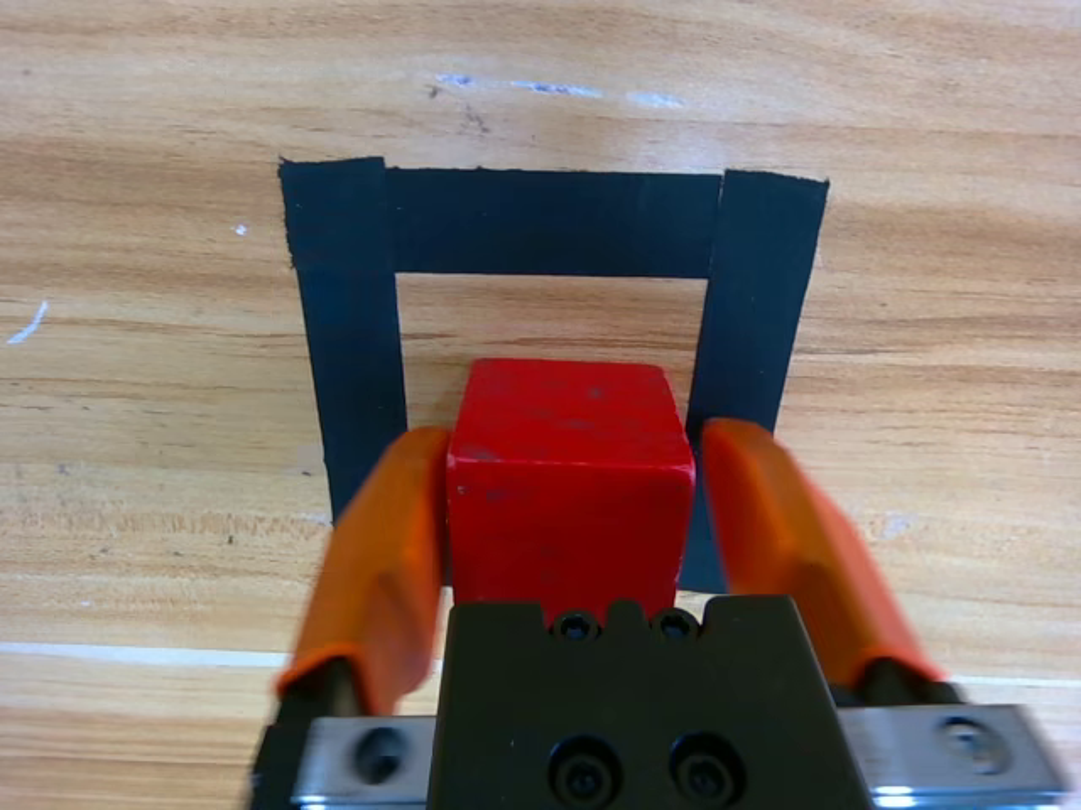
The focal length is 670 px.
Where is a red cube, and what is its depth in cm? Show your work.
Pixel: (571, 473)
Edges: (447, 488), (693, 496)
Apparent size = sqrt((693 - 447)^2 + (496 - 488)^2) = 246 px
Real size ≈ 3.9 cm
Depth = focal length * real size / apparent size = 670 * 3.9 / 246 = 10.6 cm
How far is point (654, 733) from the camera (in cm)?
6.3
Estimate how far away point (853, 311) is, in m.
0.135
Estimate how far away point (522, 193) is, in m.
0.125
